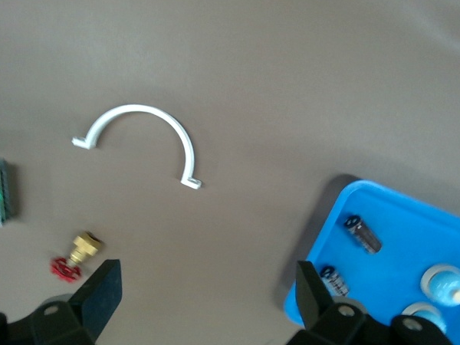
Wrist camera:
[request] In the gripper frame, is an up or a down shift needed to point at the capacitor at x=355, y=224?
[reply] down
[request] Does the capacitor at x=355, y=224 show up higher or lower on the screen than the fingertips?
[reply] higher
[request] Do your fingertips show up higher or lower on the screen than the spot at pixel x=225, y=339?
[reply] higher
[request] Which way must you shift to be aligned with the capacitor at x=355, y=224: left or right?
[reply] right
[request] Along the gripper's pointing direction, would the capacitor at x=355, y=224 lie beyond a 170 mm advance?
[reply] yes
